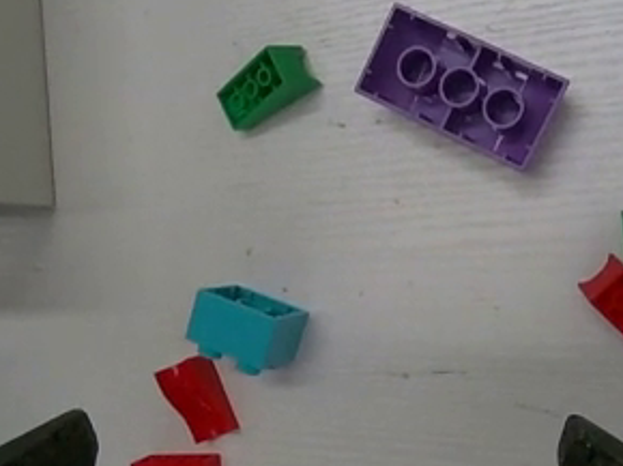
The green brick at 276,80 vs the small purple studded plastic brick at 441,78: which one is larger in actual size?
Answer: the small purple studded plastic brick
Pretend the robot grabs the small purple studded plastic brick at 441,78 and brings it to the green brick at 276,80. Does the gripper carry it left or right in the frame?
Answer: left
